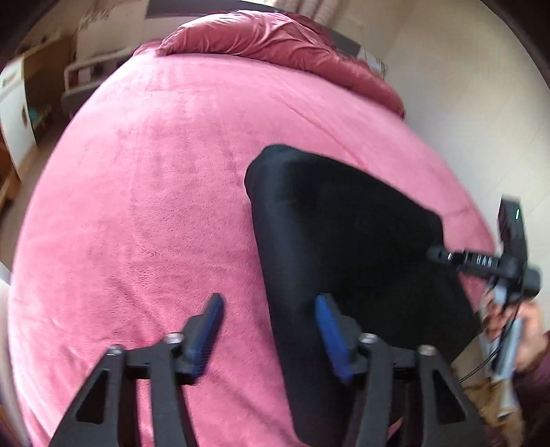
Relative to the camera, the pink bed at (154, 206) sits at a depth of 19.4cm.
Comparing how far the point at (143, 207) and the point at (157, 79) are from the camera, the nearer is the point at (143, 207).
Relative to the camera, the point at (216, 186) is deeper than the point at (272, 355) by 7.5cm.
